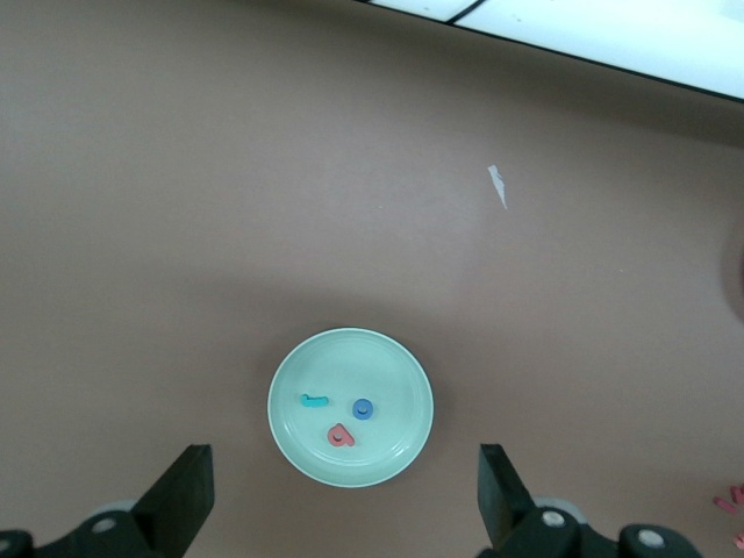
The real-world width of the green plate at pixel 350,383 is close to 19.4 cm.
